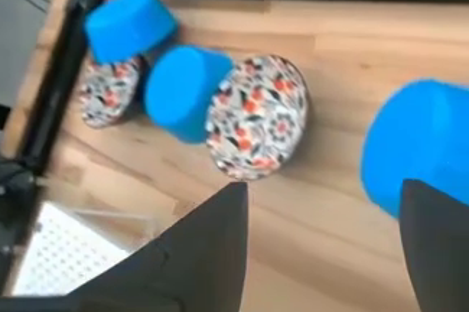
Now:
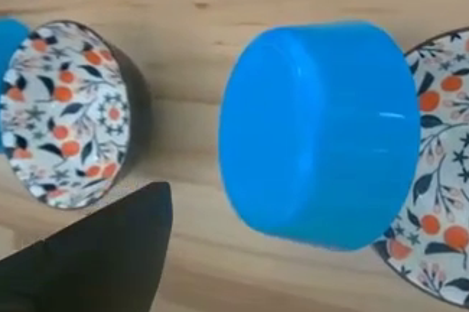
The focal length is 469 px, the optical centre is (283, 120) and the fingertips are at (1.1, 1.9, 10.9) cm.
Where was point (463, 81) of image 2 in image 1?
out of view
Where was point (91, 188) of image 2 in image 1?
[256, 172]
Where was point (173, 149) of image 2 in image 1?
[319, 162]
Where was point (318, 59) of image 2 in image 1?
[448, 100]
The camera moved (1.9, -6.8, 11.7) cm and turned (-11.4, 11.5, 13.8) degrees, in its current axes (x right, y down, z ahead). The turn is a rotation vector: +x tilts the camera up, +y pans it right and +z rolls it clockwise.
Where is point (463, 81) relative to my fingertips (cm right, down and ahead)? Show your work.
In image 1: out of view, so can't triangulate
Depth ~ 22.7 cm
Right of the camera = (x - centre x) * depth / focal length = (463 - 283) * 22.7 / 469 = 8.7 cm
Down from the camera = (y - centre y) * depth / focal length = (81 - 120) * 22.7 / 469 = -1.9 cm
Offset = (right, down, depth) - fingertips = (8.7, -1.9, 22.7) - (1.1, 1.9, 10.9) = (7.6, -3.8, 11.8) cm
Would the fingertips close on that exact spot? no
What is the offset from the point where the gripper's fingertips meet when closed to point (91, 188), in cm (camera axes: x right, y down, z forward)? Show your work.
In image 1: (256, 172)
Lens distortion: small
Without the rotation = (256, 172) rotated by (11.4, -11.5, -13.8) degrees = (162, 96)
Parallax in y = 96 - 188 = -92 px
Pixels from centre = 96 - 120 = -24 px
Depth = (focal length * move down - pixels from centre * move ahead) / parallax = (469 * (-6.8) - (-24) * 11.7) / (-92) = (-3189.2 - (-280.8)) / (-92) = -2908.4 / (-92) = 31.6 cm
Right of the camera = (x - centre x) * depth / focal length = (91 - 283) * 31.6 / 469 = -12.9 cm
Down from the camera = (y - centre y) * depth / focal length = (188 - 120) * 31.6 / 469 = 4.6 cm
Offset = (right, down, depth) - fingertips = (-12.9, 4.6, 31.6) - (1.1, 1.9, 10.9) = (-14.0, 2.7, 20.7) cm
Would the fingertips close on that exact spot? no
